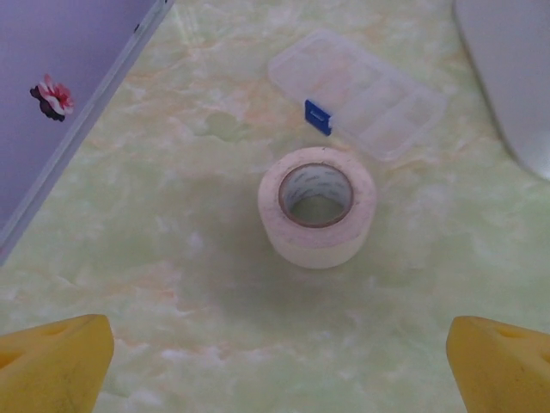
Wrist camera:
The width across the tape roll seen at 327,172 works out to 64 mm.
Of the tape roll seen at 327,172 and the blue latch seen at 315,115, the one with the larger depth is the blue latch.
